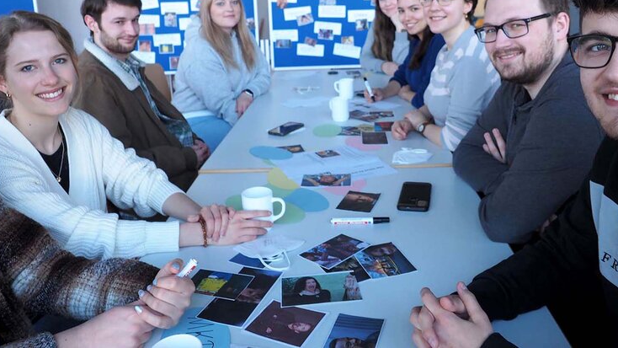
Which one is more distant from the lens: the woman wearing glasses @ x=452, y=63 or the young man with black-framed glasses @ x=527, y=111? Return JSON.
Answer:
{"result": "woman wearing glasses"}
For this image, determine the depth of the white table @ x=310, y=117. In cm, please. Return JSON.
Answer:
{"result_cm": 297.7}
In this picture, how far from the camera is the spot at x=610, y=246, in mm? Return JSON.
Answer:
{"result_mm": 1619}
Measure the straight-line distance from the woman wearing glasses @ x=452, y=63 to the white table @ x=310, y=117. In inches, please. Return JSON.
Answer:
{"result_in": 23.7}
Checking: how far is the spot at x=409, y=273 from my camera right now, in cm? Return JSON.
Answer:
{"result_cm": 174.8}
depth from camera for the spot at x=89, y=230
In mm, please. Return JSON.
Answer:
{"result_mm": 1892}
